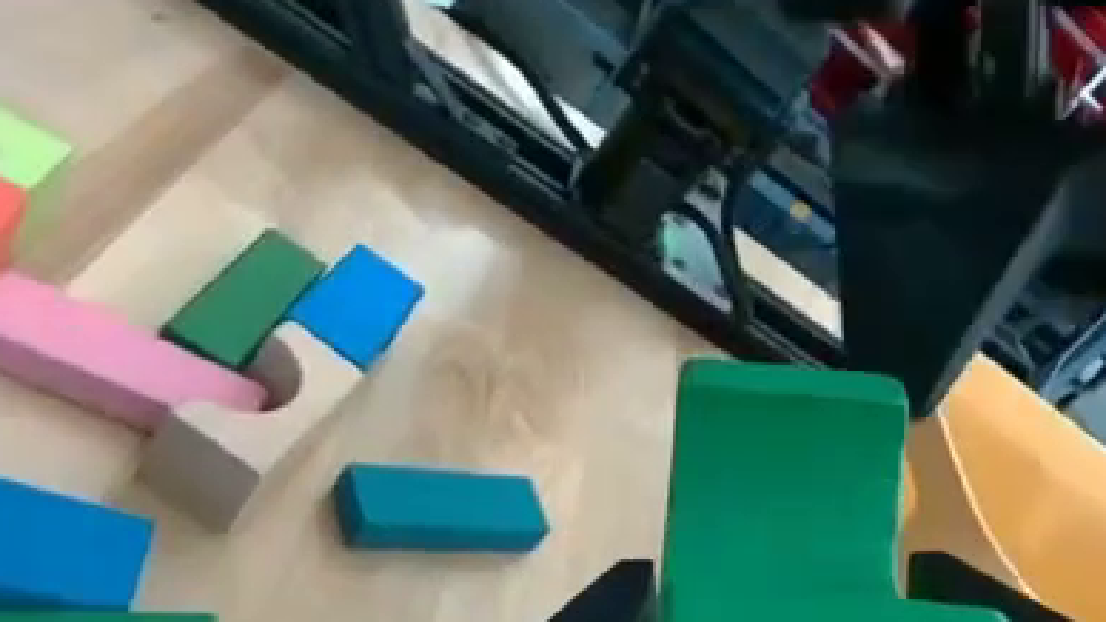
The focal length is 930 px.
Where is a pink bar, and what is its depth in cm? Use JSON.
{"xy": [32, 332], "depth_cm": 24.8}
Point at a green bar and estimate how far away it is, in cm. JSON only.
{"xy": [223, 326], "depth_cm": 29.0}
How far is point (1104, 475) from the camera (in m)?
0.485
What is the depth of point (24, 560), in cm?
21.0
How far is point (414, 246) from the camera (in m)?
0.417
